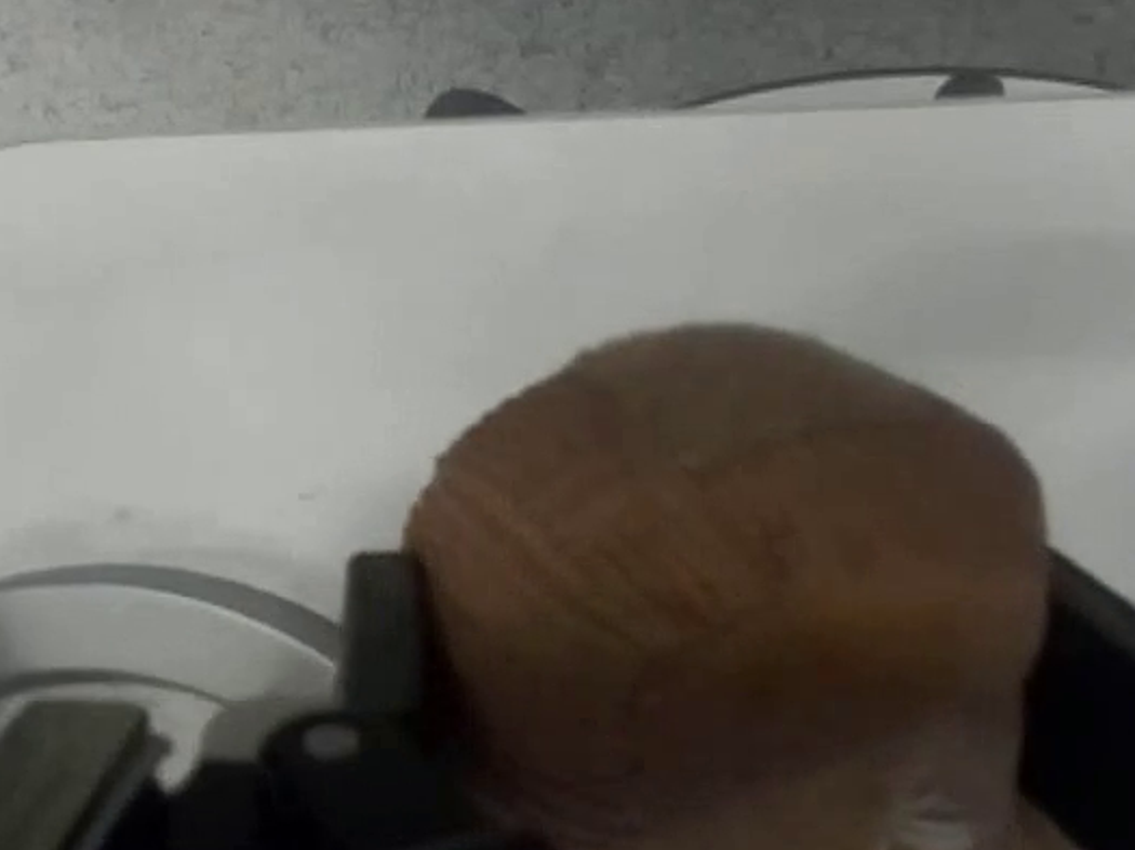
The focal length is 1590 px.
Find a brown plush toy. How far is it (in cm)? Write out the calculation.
Position in the image: (729, 548)
Edge pixels: (450, 697), (1041, 635)
Size in pixels = sqrt((1041 - 450)**2 + (697 - 635)**2) = 594 px
Real size ~ 5.6 cm
Depth = focal length * real size / size in pixels = 1590 * 5.6 / 594 = 15.0 cm
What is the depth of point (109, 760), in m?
0.120
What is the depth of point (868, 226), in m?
0.203
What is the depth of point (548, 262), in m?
0.214
